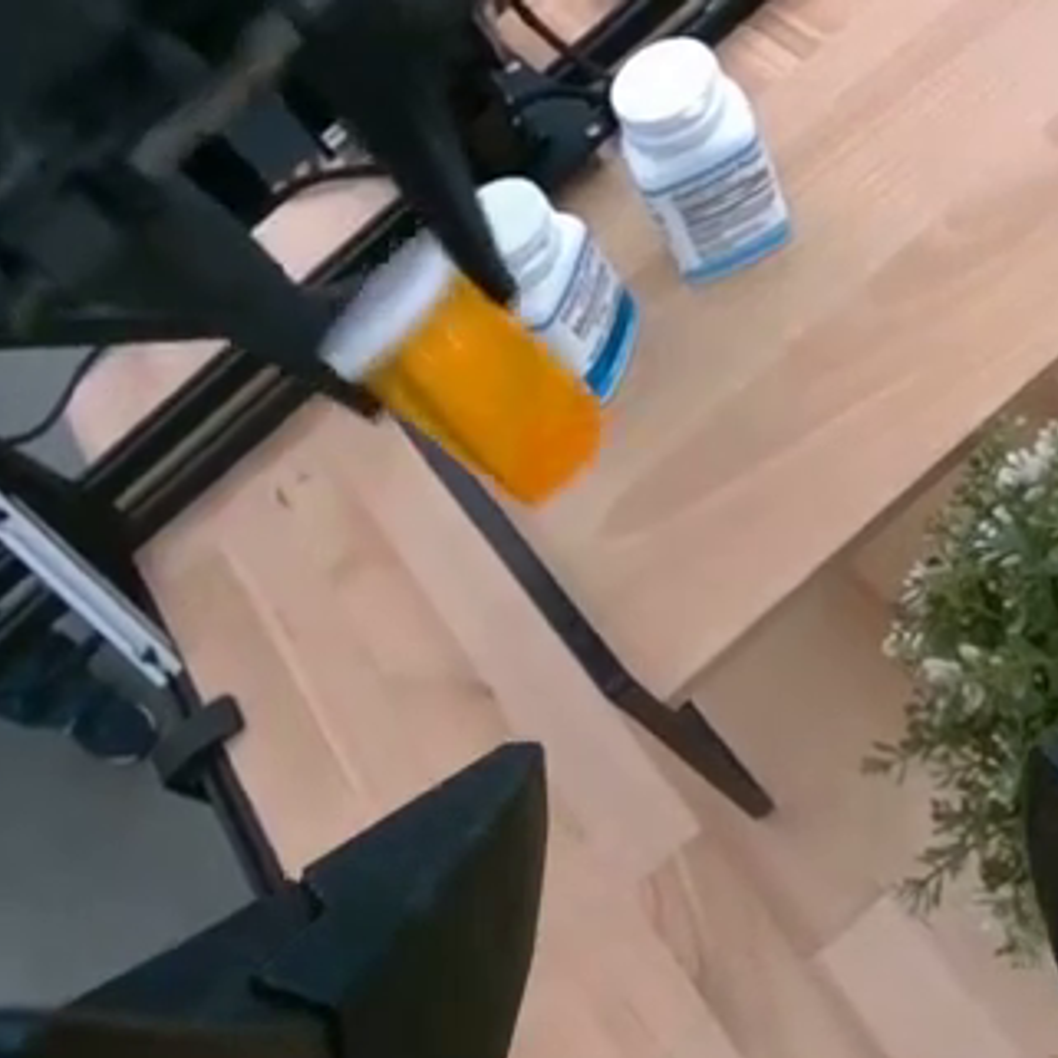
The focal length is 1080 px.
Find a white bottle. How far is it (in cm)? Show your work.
Position in the image: (687, 120)
Edge pixels: (636, 186), (756, 125)
Span in pixels = √((756 - 636)² + (186 - 125)²) = 135 px
Real span ≈ 5.0 cm
Distance = focal length × real span / span in pixels = 1080 × 5.0 / 135 = 40.0 cm
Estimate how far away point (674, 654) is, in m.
0.383
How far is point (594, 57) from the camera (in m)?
0.725
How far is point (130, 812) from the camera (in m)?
1.709
